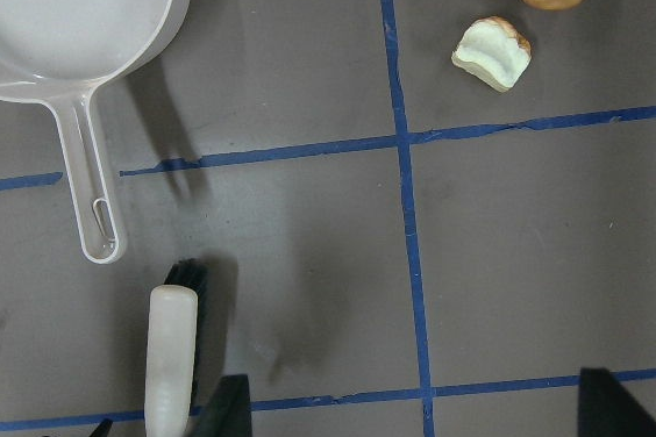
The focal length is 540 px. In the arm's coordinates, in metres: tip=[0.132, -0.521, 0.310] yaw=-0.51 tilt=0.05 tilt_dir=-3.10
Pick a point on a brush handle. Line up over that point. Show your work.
Brush handle: at (172, 320)
Going straight down, the gripper lands at: (398, 206)
Error right in the picture ≈ -0.185 m
Error up in the picture ≈ -0.082 m
Picture right, in the arm's axes = (cos(yaw), sin(yaw)) = (cos(-0.51), sin(-0.51)) = (0.873, -0.488)
Picture up, in the arm's axes = (-sin(yaw), cos(yaw)) = (0.488, 0.873)
Move = error right * picture right + error up * picture up = -0.185 * (0.873, -0.488) + (-0.082) * (0.488, 0.873) = (-0.202, 0.019) m
Target = tip + move = (0.132, -0.521) + (-0.202, 0.019) = (-0.070, -0.502) m
Distance to move = sqrt((-0.202)^2 + 0.019^2) = 0.203 m
Lined up before moving (within 0.02 m)? 0.203 >= 0.02, so no
